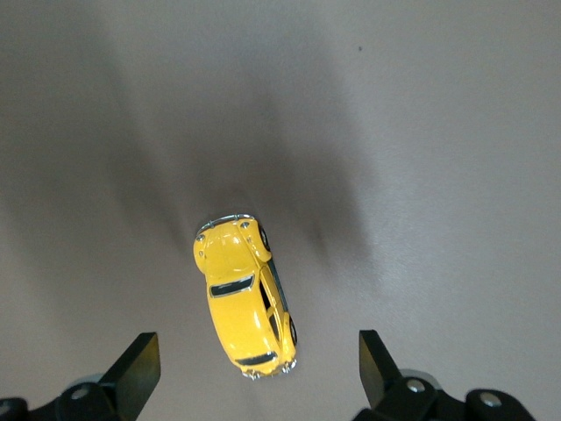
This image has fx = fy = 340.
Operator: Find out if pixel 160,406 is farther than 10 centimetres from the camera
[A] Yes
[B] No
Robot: [A] Yes
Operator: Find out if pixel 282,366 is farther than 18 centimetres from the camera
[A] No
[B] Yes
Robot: [B] Yes
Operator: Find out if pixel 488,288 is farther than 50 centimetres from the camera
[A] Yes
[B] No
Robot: [B] No
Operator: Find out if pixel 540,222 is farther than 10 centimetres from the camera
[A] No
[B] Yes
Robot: [B] Yes
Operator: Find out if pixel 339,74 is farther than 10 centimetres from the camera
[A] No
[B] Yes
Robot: [B] Yes
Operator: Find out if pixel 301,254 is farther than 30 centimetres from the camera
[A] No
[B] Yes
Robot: [A] No
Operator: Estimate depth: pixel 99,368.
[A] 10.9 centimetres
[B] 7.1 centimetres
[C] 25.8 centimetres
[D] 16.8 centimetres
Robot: [C] 25.8 centimetres
